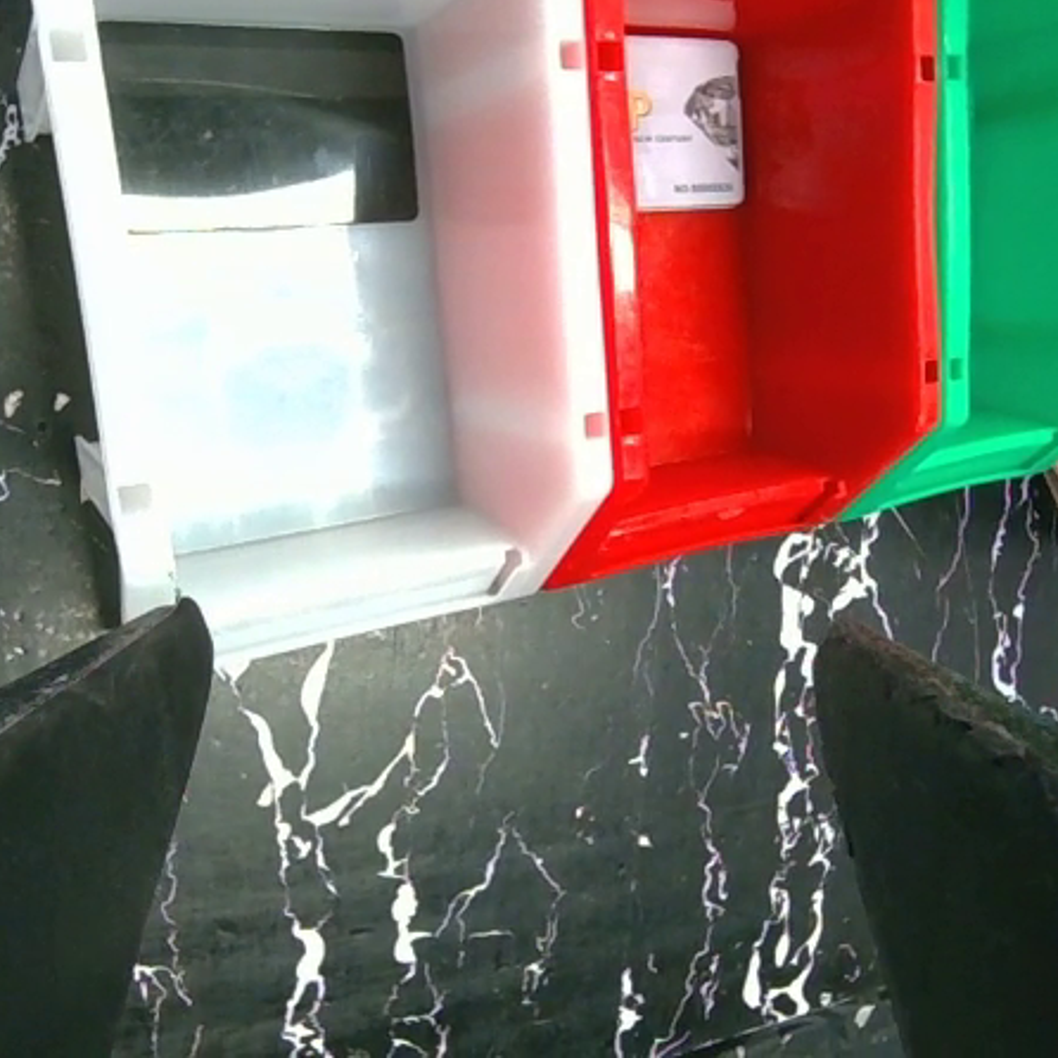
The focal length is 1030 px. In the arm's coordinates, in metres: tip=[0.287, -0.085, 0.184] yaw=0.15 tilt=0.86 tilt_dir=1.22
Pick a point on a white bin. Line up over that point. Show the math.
White bin: at (347, 463)
Going straight down, the gripper lands at: (225, 482)
Gap right in the picture ≈ 0.036 m
Gap up in the picture ≈ 0.003 m
Picture right, in the arm's axes = (cos(yaw), sin(yaw)) = (cos(0.15), sin(0.15)) = (0.989, 0.149)
Picture up, in the arm's axes = (-sin(yaw), cos(yaw)) = (-0.149, 0.989)
Move = gap right · picture right + gap up · picture up = 0.036 · (0.989, 0.149) + 0.003 · (-0.149, 0.989) = (0.035, 0.008) m
Target = tip + move = (0.287, -0.085) + (0.035, 0.008) = (0.322, -0.077) m
Length of the move = √(0.035² + 0.008²) = 0.036 m
Lined up before the move (within 0.02 m)? 0.036 ≥ 0.02, so no
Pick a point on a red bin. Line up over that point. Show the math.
Red bin: at (765, 292)
Going straight down, the gripper lands at: (225, 482)
Gap right in the picture ≈ 0.186 m
Gap up in the picture ≈ 0.057 m
Picture right, in the arm's axes = (cos(yaw), sin(yaw)) = (cos(0.15), sin(0.15)) = (0.989, 0.149)
Picture up, in the arm's axes = (-sin(yaw), cos(yaw)) = (-0.149, 0.989)
Move = gap right · picture right + gap up · picture up = 0.186 · (0.989, 0.149) + 0.057 · (-0.149, 0.989) = (0.175, 0.084) m
Target = tip + move = (0.287, -0.085) + (0.175, 0.084) = (0.462, -0.001) m
Length of the move = √(0.175² + 0.084²) = 0.194 m
Lined up before the move (within 0.02 m)? 0.194 ≥ 0.02, so no
